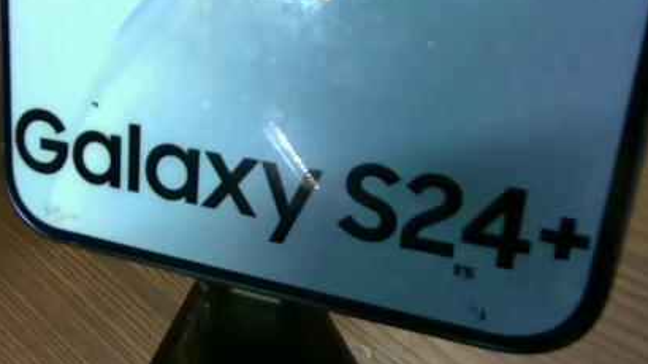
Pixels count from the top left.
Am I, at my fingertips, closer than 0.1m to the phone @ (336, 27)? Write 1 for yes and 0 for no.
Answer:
1
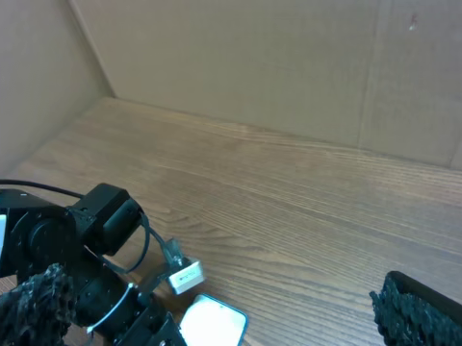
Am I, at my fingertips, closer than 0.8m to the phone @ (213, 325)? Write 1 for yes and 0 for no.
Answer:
1
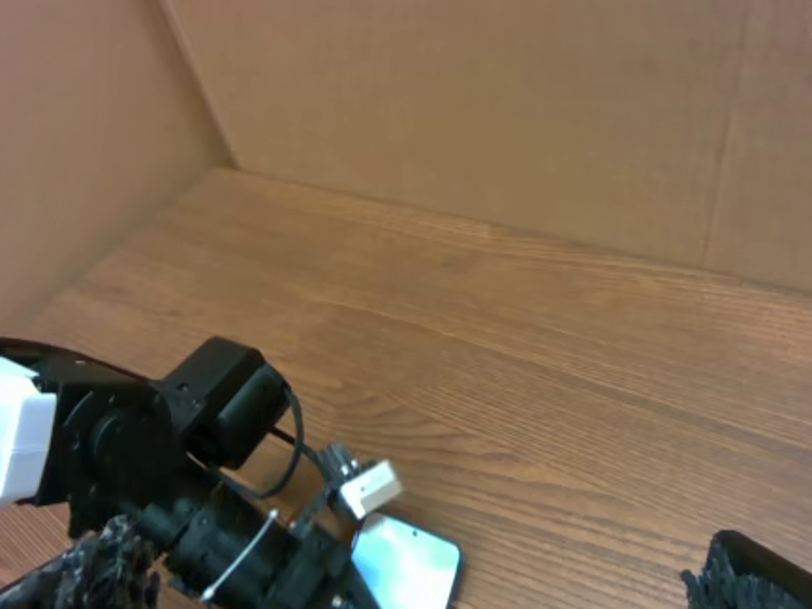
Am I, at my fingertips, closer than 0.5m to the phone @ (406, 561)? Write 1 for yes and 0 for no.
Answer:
1
